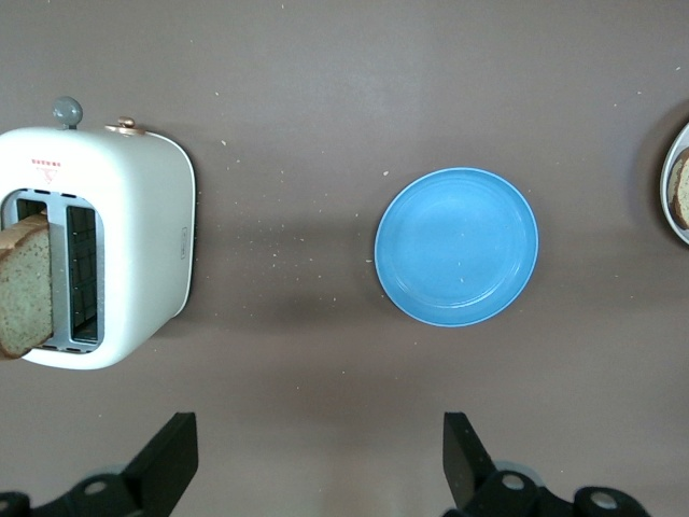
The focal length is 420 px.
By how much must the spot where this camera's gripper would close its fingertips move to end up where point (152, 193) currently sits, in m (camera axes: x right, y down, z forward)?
(-0.175, -0.129, 0.230)

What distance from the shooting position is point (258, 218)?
519mm

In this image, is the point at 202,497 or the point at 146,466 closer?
the point at 146,466

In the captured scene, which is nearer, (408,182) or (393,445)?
(408,182)

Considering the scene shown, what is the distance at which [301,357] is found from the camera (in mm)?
570

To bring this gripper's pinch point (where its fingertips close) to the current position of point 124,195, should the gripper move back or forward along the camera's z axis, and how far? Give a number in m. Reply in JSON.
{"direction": "forward", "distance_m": 0.194}

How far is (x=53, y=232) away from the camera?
36.4cm

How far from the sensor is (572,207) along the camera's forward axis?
51.5 cm

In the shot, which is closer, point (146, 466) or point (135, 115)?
point (146, 466)

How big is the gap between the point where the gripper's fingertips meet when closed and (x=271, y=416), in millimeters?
469

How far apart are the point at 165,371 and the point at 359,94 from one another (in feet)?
1.465

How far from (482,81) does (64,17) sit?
0.475m

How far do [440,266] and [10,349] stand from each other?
1.444 ft

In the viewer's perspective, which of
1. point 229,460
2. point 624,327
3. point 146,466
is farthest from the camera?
point 229,460

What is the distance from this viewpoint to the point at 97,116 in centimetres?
48.7

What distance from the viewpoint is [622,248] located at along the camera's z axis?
0.528 m

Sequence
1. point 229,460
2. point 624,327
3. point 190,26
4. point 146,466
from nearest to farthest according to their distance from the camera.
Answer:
1. point 146,466
2. point 190,26
3. point 624,327
4. point 229,460

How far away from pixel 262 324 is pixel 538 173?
0.399 m

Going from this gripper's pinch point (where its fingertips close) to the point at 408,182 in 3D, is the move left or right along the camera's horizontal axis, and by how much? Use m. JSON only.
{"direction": "right", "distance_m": 0.084}

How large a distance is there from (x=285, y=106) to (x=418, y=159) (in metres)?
0.168

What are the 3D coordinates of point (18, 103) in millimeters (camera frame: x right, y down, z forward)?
(-385, -186, 484)

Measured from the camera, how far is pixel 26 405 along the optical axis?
59.3 cm

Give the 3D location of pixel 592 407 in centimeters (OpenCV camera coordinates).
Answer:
(34.9, 20.6, 59.0)

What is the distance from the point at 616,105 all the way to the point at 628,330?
292 mm

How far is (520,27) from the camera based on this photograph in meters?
0.462

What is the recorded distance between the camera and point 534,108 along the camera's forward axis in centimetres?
48.4

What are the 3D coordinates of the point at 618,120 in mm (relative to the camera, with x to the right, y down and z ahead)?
(319, -169, 487)
